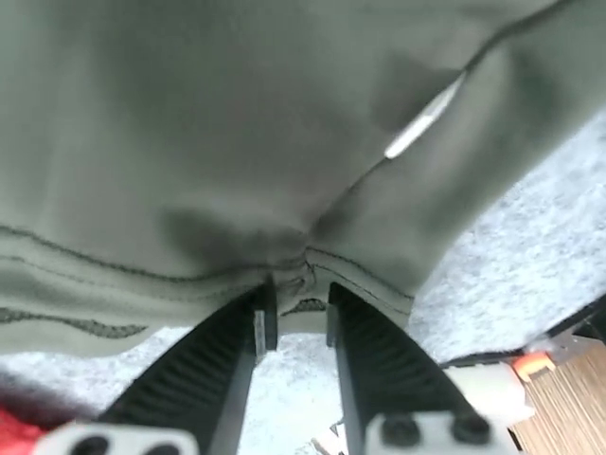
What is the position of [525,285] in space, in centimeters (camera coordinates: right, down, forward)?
(9.5, 2.5, 18.3)

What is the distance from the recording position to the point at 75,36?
0.08 meters

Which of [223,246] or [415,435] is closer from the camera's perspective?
[415,435]

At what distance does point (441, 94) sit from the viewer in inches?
4.22

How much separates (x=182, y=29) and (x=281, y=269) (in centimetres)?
7.4

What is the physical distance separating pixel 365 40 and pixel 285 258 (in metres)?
0.07

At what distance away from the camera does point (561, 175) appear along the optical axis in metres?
0.14

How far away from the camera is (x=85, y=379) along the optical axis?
16.9cm

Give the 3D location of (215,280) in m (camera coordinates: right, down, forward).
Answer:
(-0.027, 0.016, 0.132)

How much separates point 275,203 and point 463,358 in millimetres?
150

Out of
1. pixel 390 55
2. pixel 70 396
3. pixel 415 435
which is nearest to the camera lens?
pixel 415 435

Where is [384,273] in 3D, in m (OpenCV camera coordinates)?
(0.028, 0.015, 0.143)

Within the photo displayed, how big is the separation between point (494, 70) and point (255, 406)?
17.7cm

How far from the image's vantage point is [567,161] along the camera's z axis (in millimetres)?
138

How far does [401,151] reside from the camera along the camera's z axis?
11.7cm

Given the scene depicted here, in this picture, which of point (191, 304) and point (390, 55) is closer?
point (390, 55)

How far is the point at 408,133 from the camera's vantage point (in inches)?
4.47

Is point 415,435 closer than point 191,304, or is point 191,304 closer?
point 415,435

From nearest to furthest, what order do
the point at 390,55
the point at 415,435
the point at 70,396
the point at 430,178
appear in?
the point at 415,435 < the point at 390,55 < the point at 430,178 < the point at 70,396

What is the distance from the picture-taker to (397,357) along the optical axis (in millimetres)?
99

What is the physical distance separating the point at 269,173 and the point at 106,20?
1.94 inches

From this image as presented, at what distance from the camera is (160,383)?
0.09m

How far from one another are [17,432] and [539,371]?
242mm
